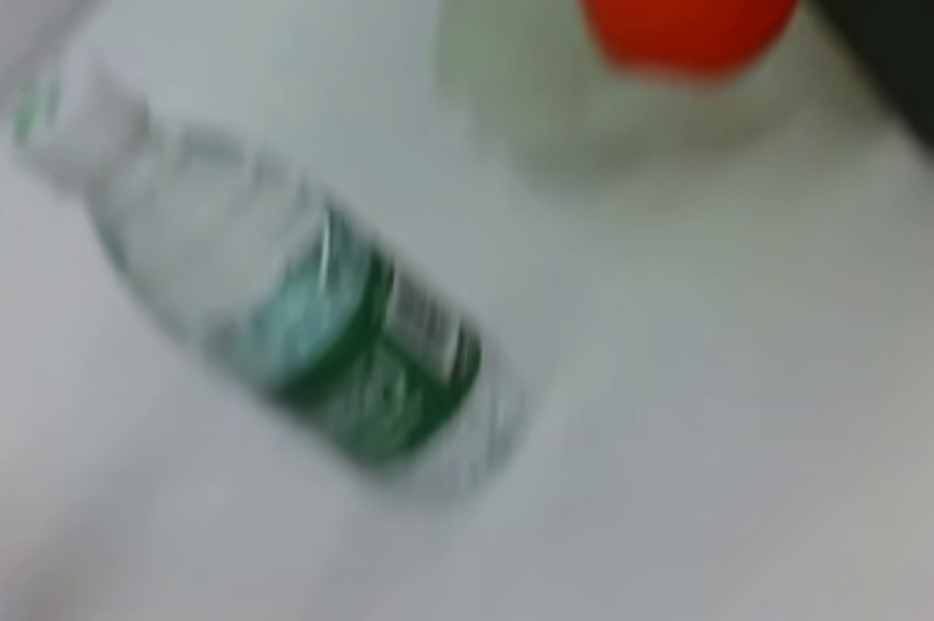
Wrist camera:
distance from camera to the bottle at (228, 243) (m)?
0.397 m
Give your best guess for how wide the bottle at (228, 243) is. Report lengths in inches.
2.2 in
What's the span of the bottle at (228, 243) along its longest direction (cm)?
17.7 cm
